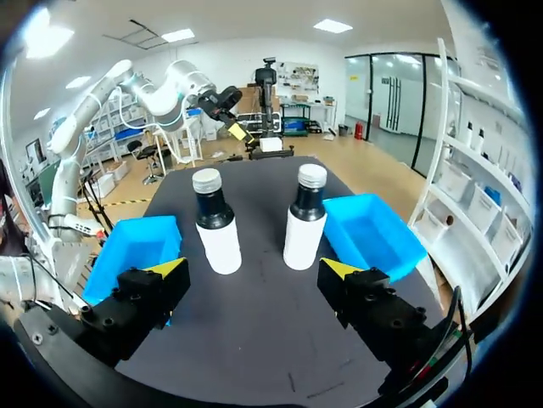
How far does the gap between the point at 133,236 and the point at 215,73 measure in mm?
4212

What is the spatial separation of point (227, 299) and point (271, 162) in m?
0.589

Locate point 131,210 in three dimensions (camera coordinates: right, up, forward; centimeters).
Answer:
(-153.2, -13.4, 171.9)

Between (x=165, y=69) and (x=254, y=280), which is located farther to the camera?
(x=165, y=69)

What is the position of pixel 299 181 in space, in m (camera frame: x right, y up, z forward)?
(0.055, 0.025, 0.253)

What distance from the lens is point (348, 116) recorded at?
13.832ft

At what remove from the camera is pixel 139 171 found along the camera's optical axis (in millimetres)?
2614

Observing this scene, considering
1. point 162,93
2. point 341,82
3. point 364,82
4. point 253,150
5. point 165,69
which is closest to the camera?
point 162,93

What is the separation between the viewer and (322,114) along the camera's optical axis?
165.98 inches

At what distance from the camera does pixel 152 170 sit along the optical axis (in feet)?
7.779

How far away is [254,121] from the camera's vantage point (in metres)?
3.307

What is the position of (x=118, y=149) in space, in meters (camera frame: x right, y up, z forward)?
(-3.453, 1.201, 3.183)

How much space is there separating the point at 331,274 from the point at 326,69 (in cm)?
513.0

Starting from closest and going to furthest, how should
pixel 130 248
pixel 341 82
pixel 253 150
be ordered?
pixel 130 248 < pixel 253 150 < pixel 341 82

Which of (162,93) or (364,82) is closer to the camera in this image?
(162,93)

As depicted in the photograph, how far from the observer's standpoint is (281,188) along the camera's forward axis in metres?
0.588

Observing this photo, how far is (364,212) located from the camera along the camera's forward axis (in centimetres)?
43.2

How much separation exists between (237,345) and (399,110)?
4.127 m

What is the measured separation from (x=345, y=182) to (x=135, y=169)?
3494mm

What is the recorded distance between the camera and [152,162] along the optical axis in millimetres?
2638

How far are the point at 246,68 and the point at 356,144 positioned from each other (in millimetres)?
3042

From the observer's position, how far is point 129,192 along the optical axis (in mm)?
2053

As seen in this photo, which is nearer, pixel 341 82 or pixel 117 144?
pixel 117 144
